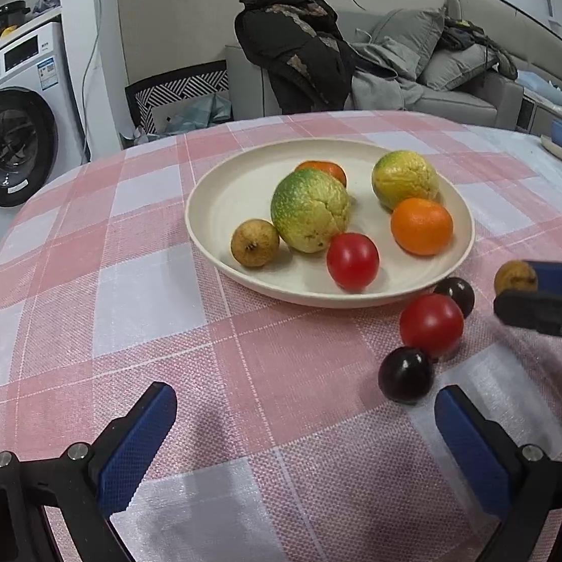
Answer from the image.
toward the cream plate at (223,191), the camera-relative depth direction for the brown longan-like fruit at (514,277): farther
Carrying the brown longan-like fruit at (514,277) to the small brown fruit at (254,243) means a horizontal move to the left in the frame.
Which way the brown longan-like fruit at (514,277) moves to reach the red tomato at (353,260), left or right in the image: left.
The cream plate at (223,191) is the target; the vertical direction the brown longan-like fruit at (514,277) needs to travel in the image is up.
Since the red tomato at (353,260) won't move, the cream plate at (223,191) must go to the right in the image to meet it.
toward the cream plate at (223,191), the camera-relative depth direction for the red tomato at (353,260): farther
